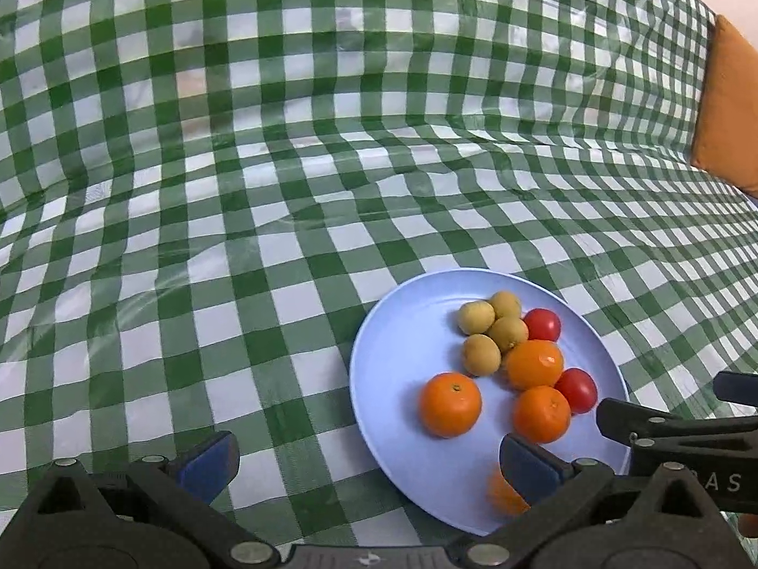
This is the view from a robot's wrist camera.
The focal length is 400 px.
Operator: Using the small round tan fruit at [480, 354] as the anchor, say whether the green-checked cloth at [195, 173] is right or left of it in the image.
(a) left
(b) right
Robot: (a) left
Operator: Which way does the green-checked cloth at [195, 173] have to go in the picture to reach the yellow fruit at [507, 332]? Up or down?
(a) down
(b) up
Robot: (a) down
Operator: Is the small round tan fruit at [480, 354] thinner than 0.01 metres across?
(a) Yes
(b) No
Robot: (b) No
Operator: From the yellow fruit at [507, 332], in which camera directions and by how much does the pale blue plate at [408, 339] lie? Left/right, up/down, forward/back please.
(a) 0.068 metres left, 0.005 metres down, 0.009 metres forward
(b) 0.068 metres right, 0.005 metres down, 0.009 metres forward
Robot: (a) 0.068 metres left, 0.005 metres down, 0.009 metres forward
